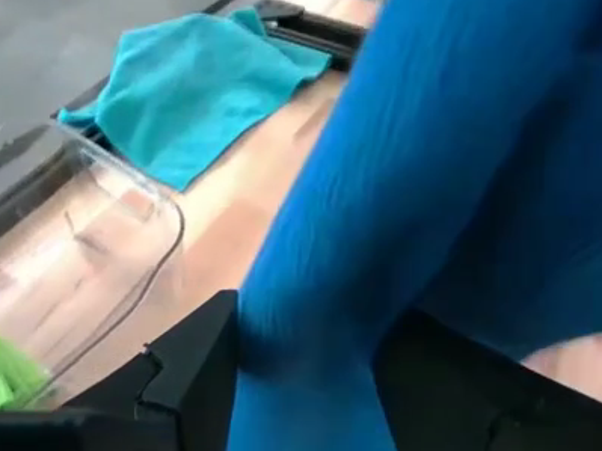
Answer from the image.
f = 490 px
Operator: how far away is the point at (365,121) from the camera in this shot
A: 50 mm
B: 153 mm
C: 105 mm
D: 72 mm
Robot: D: 72 mm
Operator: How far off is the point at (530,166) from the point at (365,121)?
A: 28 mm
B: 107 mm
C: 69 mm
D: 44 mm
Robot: A: 28 mm
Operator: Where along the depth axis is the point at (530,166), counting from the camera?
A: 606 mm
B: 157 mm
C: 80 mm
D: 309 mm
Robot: C: 80 mm
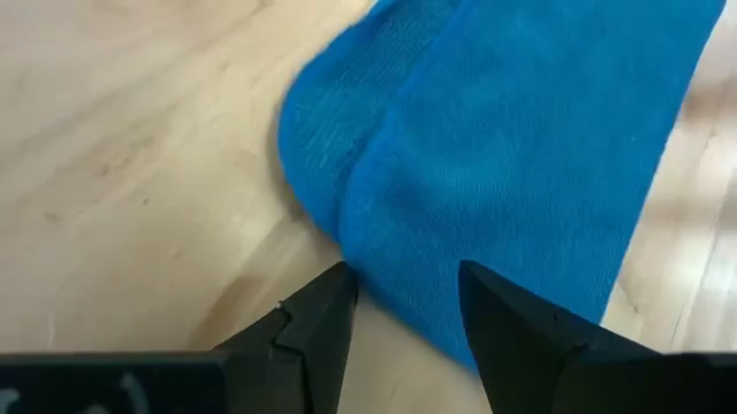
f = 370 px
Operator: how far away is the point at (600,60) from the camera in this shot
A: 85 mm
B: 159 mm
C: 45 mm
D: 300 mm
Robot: B: 159 mm
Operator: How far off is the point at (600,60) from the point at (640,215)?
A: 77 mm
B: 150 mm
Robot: A: 77 mm
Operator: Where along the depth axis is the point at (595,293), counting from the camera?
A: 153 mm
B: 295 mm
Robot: A: 153 mm
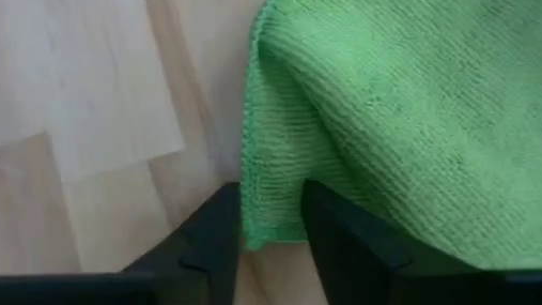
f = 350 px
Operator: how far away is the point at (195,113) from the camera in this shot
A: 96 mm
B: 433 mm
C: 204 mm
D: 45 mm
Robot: A: 96 mm
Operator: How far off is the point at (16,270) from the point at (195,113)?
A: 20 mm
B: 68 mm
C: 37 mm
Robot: B: 68 mm
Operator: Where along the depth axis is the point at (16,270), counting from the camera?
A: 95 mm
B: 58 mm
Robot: A: 95 mm
